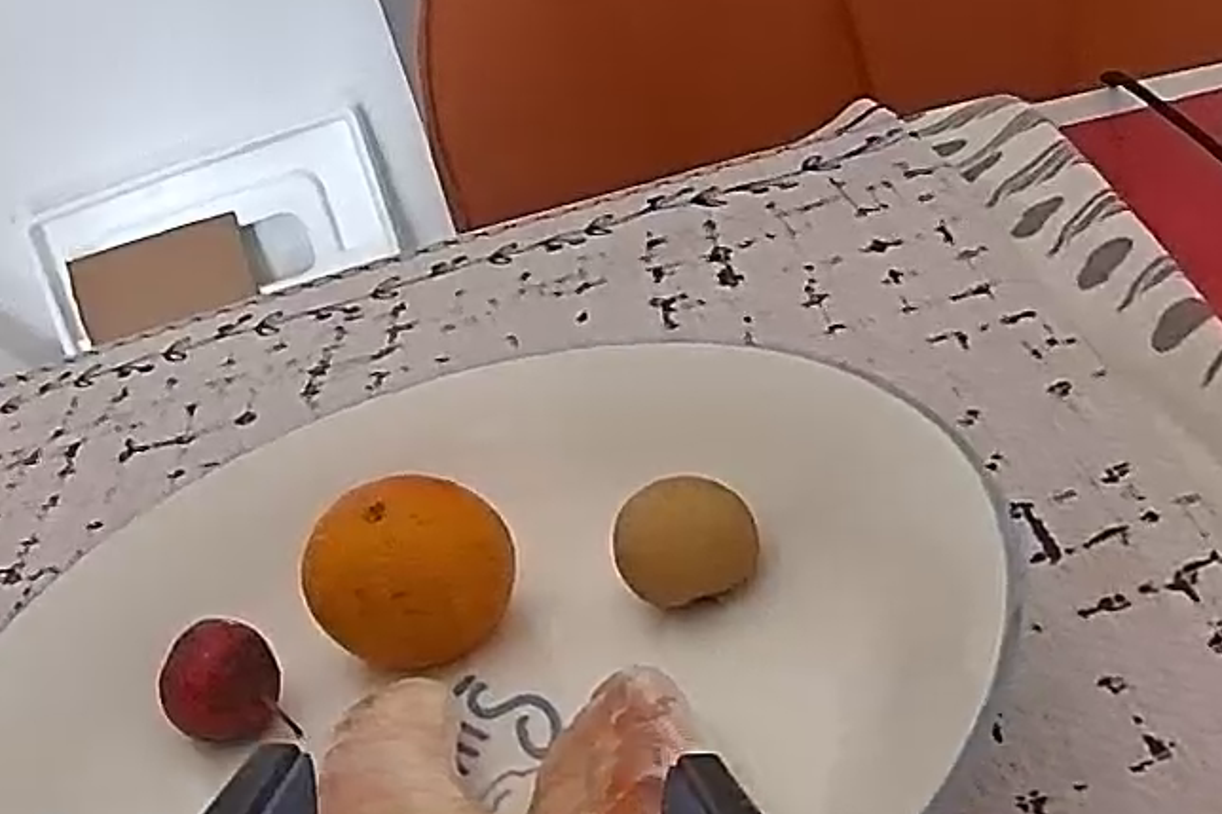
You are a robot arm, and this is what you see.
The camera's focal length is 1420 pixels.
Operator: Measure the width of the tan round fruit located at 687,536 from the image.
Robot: My estimate is 28mm.
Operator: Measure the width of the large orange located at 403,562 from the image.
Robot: My estimate is 40mm.
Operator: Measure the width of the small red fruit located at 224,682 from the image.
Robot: My estimate is 25mm.
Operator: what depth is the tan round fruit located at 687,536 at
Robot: Its depth is about 266mm.
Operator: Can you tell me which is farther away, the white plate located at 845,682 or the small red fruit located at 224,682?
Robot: The small red fruit.
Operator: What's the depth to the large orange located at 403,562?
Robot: That's 274mm.
